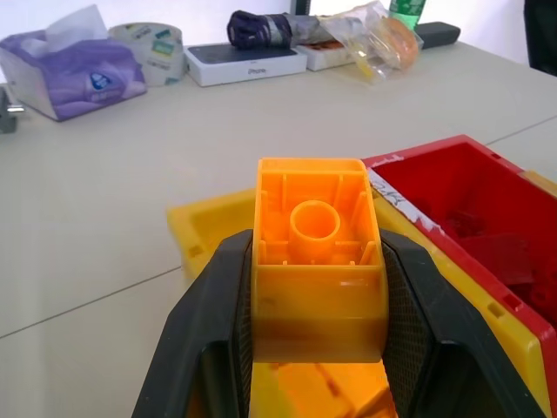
wondering how long the orange block at (x=319, y=300) is
1) 12.0 cm
2) 5.5 cm
Answer: 2)
Tell me the width of the orange block at (x=319, y=300) in the real world.
1) 3.0 cm
2) 4.9 cm
3) 1.9 cm
4) 1.2 cm
Answer: 1)
